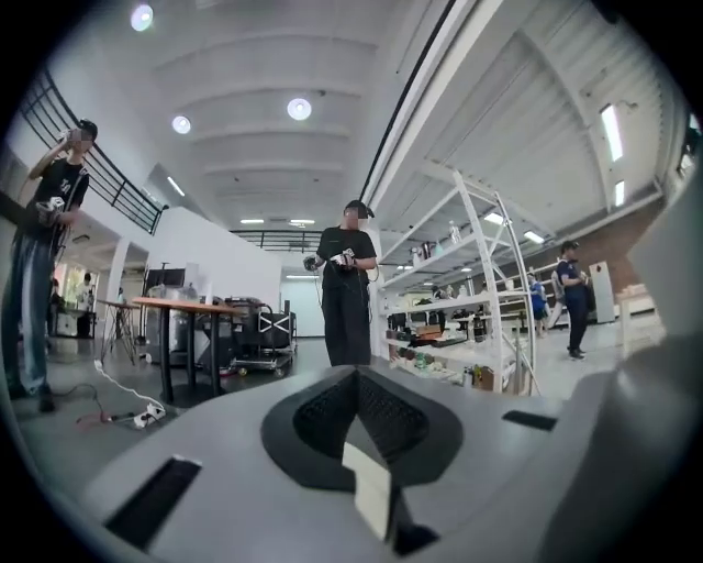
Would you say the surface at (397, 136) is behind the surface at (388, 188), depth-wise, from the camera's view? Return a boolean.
false
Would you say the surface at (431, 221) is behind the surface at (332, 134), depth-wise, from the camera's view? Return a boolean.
false
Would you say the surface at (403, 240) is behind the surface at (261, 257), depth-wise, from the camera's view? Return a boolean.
false
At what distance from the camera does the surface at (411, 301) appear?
I'd say 1.85 m.
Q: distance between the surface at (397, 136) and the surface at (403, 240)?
1.26 m
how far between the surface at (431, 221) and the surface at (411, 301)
Around 0.90 m.
